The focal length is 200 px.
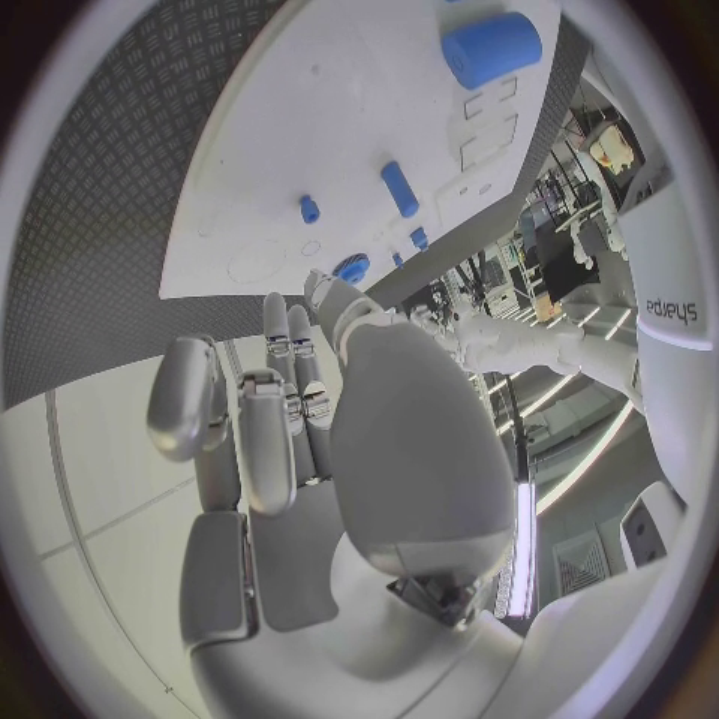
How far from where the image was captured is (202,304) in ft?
0.67

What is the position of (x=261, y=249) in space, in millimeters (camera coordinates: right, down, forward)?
(-90, -88, 179)

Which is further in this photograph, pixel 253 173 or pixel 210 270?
pixel 210 270

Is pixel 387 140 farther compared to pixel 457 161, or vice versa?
pixel 457 161

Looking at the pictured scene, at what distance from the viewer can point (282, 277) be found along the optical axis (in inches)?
9.80

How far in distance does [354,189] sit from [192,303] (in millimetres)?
204

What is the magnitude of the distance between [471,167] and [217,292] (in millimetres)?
320

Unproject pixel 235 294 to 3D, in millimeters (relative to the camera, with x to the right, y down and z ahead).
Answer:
(-147, -65, 227)

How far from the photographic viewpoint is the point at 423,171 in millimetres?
164

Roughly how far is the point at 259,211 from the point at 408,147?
0.13 metres

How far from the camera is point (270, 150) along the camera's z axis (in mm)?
91

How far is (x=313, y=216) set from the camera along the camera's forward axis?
0.453ft

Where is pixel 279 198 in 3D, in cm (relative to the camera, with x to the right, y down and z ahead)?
(-5.5, -9.8, 12.9)

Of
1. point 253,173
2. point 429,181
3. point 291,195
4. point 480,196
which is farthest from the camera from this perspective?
point 480,196

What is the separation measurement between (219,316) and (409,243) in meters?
0.32

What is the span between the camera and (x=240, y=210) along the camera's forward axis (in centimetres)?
12.1

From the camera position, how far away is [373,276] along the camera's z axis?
0.40m

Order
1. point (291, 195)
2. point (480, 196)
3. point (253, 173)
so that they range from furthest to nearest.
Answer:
1. point (480, 196)
2. point (291, 195)
3. point (253, 173)

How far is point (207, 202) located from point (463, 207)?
0.34 m

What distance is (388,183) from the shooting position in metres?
0.14

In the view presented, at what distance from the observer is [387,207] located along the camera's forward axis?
20.1cm

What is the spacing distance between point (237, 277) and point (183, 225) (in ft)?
0.32

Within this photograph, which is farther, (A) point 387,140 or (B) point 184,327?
(B) point 184,327
